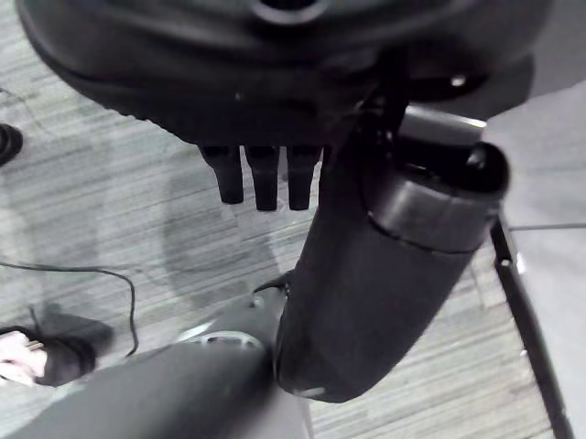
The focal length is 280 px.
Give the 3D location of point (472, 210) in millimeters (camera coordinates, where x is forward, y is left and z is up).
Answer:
(53, -32, 4)

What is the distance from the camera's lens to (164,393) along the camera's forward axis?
113 mm

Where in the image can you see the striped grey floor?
[110, 210]

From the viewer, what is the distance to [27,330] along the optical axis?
0.599 metres

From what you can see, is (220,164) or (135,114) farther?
(220,164)

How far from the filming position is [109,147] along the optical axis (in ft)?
2.021

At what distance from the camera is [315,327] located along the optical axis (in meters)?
0.087

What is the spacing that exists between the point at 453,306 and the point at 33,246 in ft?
3.184

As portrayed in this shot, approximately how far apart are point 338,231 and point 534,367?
88.7 cm

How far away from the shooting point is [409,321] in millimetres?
74

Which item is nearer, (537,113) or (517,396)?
(537,113)

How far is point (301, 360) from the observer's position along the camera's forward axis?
0.320 ft

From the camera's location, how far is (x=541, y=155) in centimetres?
48.2

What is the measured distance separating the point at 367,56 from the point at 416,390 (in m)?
0.782

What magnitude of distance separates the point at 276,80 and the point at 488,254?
78.2 centimetres

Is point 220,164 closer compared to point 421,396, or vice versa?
point 220,164

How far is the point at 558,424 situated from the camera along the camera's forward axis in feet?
2.156

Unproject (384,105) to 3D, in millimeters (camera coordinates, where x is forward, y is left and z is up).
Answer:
(55, -16, 25)
